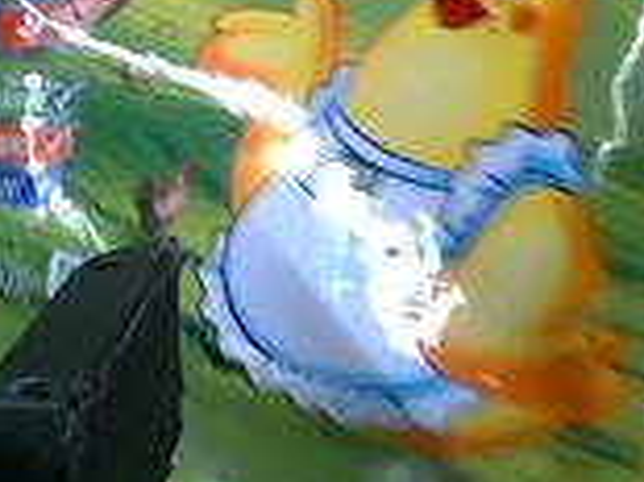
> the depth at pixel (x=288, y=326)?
5.1in
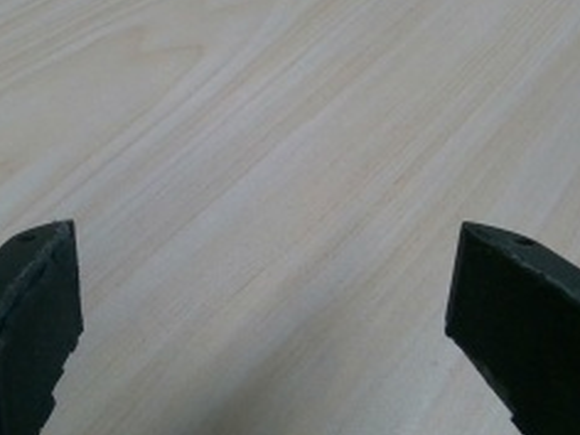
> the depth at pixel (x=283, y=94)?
7.6in
